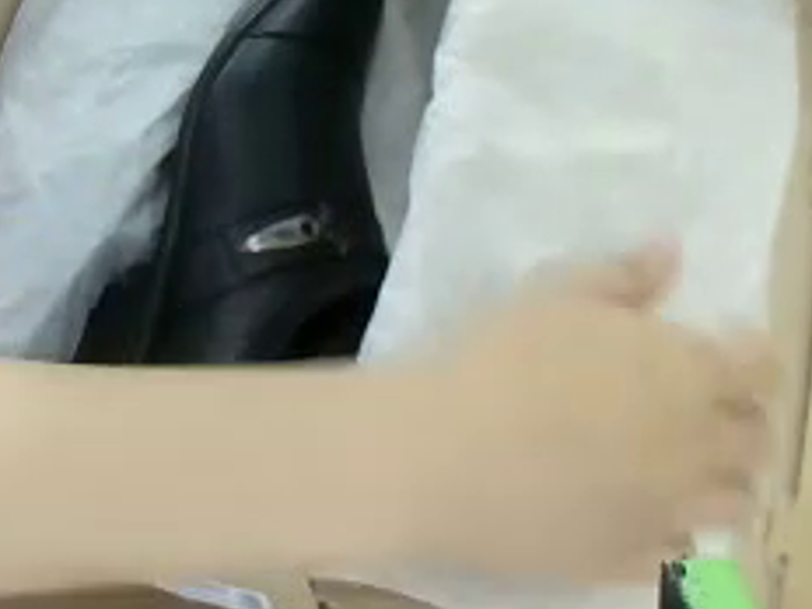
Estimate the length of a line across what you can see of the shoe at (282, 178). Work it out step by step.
Real span: about 8.6 cm
Edges: (180, 133), (375, 220)
Apparent span = sqrt((375 - 180)^2 + (220 - 133)^2) = 214 px
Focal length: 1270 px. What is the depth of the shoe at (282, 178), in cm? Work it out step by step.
Depth = focal length * real span / apparent span = 1270 * 8.6 / 214 = 51.0 cm
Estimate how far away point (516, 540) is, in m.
0.346
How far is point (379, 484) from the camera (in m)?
0.338
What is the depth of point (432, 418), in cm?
34.3
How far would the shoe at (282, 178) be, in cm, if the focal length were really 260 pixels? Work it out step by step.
Depth = focal length * real span / apparent span = 260 * 8.6 / 214 = 10.4 cm
